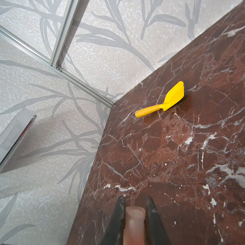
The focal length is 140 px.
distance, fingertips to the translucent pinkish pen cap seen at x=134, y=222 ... 0.4in
